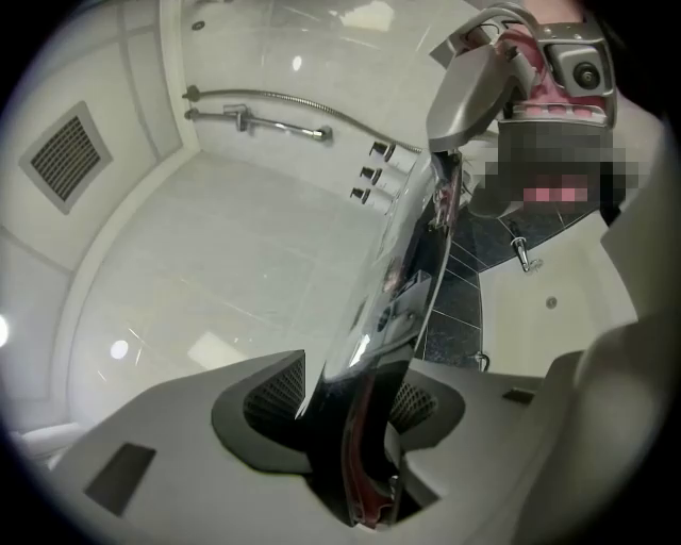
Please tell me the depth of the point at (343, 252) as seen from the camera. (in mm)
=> Its depth is about 563 millimetres.
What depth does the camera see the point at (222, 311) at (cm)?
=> Around 38.6 centimetres.
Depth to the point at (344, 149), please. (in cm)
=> Roughly 48.1 centimetres.
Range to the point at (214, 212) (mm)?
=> Around 482 millimetres.
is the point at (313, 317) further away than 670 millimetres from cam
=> no
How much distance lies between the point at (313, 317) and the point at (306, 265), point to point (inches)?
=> It's about 6.5 inches.
